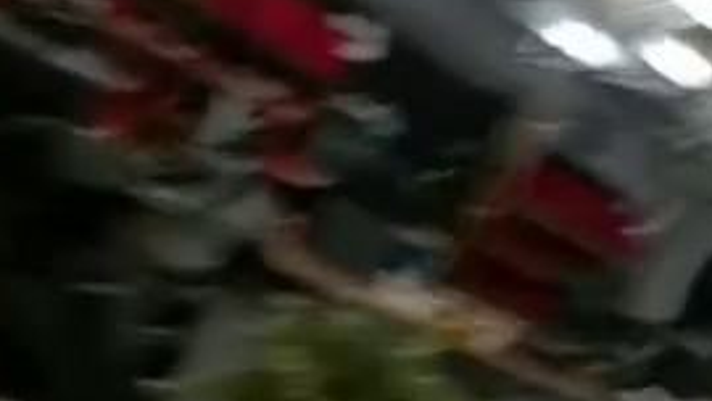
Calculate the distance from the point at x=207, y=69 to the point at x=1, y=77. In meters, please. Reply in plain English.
The straight-line distance between the point at x=207, y=69 and the point at x=1, y=77 is 1.743 m.
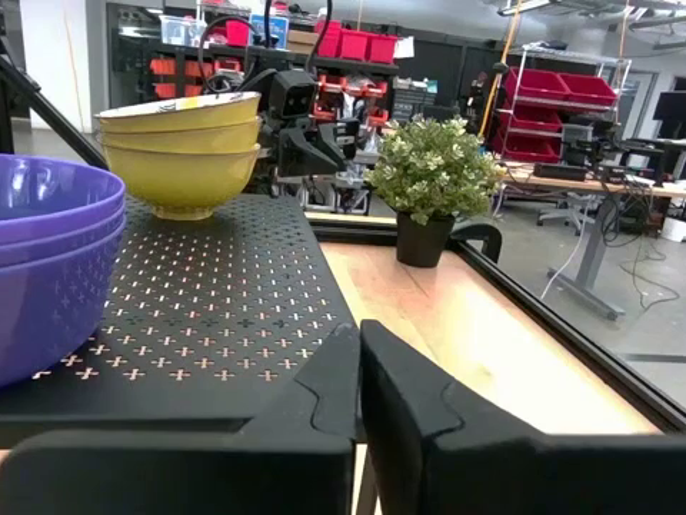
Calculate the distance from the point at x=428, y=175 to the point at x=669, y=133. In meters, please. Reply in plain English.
The straight-line distance between the point at x=428, y=175 and the point at x=669, y=133 is 4.875 m.
